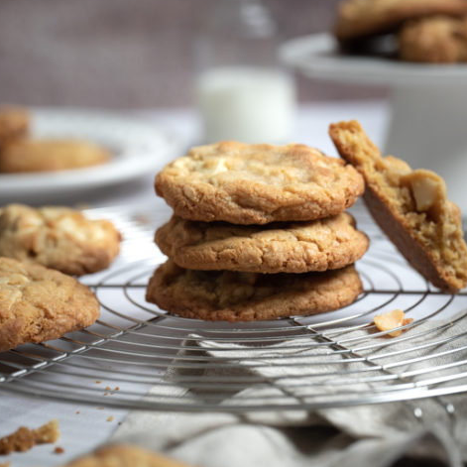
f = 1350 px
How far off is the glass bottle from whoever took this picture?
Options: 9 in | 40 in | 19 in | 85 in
40 in
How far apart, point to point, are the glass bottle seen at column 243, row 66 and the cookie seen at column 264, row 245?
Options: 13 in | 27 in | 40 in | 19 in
19 in
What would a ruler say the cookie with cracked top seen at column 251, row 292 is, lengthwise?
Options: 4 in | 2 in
4 in
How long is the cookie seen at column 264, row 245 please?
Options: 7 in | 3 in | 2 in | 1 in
3 in
